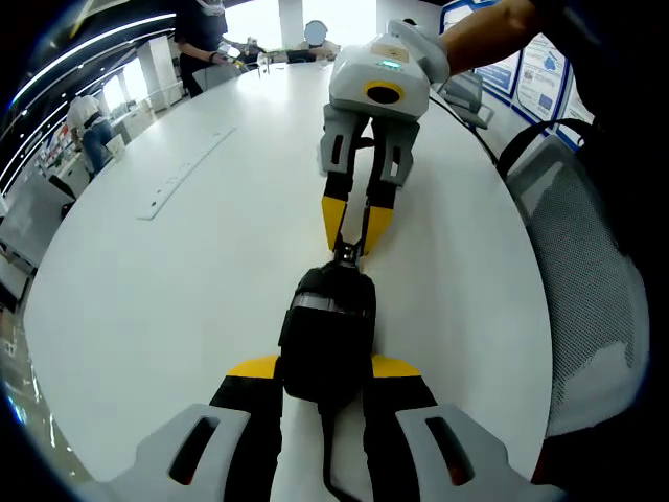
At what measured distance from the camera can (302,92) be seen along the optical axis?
556 mm

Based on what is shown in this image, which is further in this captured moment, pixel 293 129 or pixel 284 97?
pixel 284 97

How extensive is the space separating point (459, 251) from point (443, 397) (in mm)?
154

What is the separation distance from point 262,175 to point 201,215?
0.341ft

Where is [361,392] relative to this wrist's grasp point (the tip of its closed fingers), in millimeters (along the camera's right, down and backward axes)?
(19, 43, -27)

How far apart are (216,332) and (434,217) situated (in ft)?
0.86

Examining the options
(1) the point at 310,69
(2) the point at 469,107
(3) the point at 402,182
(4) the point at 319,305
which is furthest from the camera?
(2) the point at 469,107

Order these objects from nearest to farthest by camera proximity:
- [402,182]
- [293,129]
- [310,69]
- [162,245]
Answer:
[402,182]
[162,245]
[293,129]
[310,69]

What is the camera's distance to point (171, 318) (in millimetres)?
172

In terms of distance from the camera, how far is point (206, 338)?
0.17 meters

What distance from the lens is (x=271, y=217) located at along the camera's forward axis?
0.24 metres

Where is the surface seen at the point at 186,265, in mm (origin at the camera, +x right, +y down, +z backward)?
(-159, 9, -207)

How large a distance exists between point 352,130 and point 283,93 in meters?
0.60

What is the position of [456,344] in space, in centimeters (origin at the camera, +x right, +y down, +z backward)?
(11.0, 7.7, -16.1)

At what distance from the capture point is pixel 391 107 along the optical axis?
12.7 centimetres

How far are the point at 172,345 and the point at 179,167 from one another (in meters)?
0.34

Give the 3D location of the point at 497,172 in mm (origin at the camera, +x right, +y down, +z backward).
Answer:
(328, -168, -321)

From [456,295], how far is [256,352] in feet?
0.62

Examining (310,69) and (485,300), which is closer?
(485,300)

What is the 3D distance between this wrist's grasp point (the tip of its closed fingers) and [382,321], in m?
0.07

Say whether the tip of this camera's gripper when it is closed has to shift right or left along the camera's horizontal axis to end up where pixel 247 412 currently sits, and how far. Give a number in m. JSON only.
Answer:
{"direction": "left", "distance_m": 0.034}

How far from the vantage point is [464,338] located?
163 mm

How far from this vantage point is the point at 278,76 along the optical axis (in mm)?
776

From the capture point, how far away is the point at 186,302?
18.2 cm

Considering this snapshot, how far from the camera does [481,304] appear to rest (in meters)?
0.18

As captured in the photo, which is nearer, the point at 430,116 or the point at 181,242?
the point at 181,242

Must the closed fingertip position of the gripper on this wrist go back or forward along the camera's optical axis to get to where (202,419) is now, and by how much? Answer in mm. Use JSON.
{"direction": "back", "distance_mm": 65}
